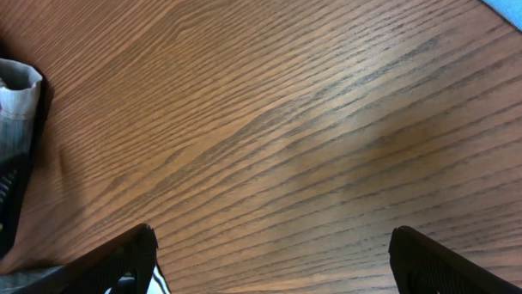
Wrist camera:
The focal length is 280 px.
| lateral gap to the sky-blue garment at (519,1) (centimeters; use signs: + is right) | 12.2 |
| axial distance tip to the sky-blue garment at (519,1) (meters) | 0.081 |
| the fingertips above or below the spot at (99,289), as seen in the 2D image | above |
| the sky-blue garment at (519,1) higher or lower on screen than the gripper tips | higher |
